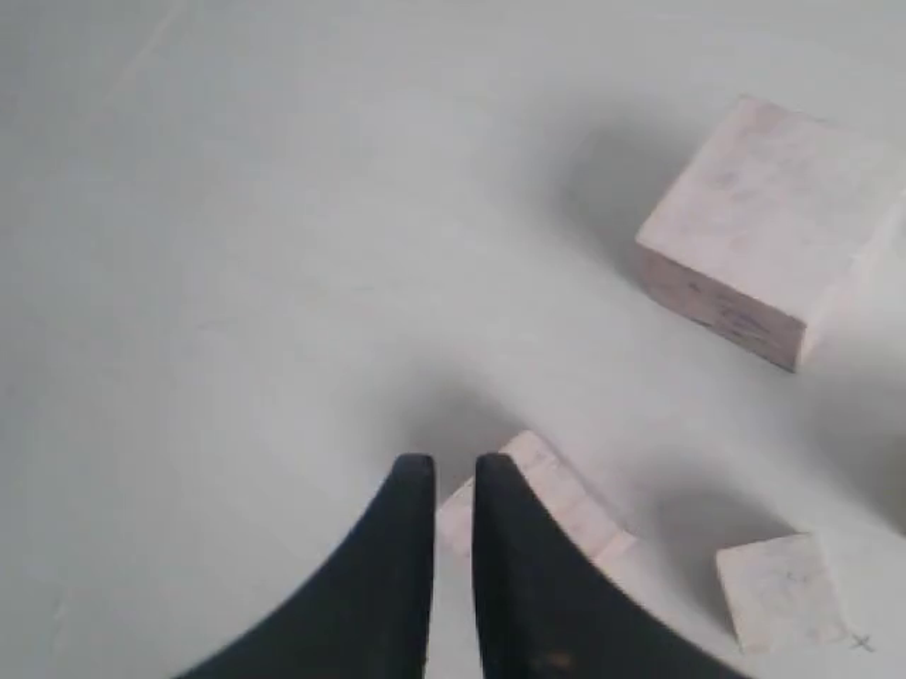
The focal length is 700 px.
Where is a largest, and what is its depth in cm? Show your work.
Location: (772, 248)
Edge pixels: (702, 324), (825, 122)
Size in the image = sqrt((825 - 702)^2 + (324 - 122)^2) = 237 px
Real size: about 10.3 cm
Depth = focal length * real size / size in the image = 700 * 10.3 / 237 = 30.4 cm
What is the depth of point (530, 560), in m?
0.084
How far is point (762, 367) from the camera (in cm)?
33.6
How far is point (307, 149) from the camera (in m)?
0.488
